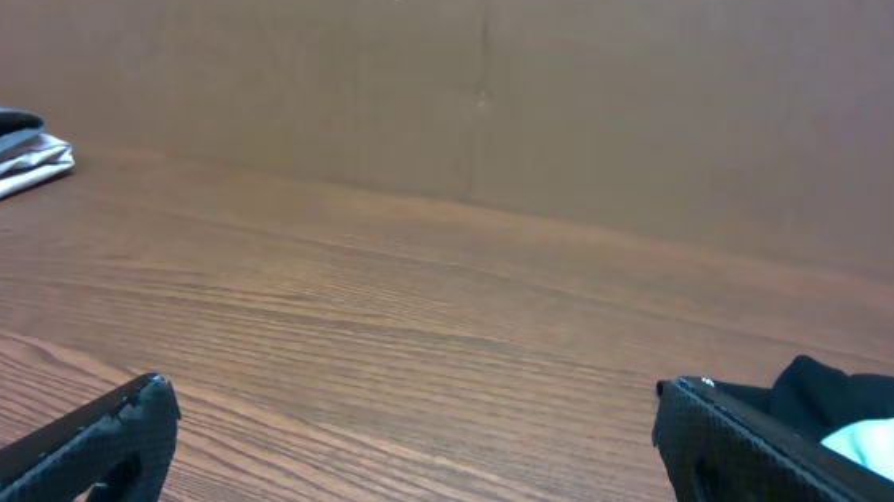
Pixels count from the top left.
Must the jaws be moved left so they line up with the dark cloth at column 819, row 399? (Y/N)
N.
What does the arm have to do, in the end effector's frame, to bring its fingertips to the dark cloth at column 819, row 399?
Right: 26.4cm, down: 18.0cm and forward: 18.5cm.
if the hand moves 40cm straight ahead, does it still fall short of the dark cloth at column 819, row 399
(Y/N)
N.
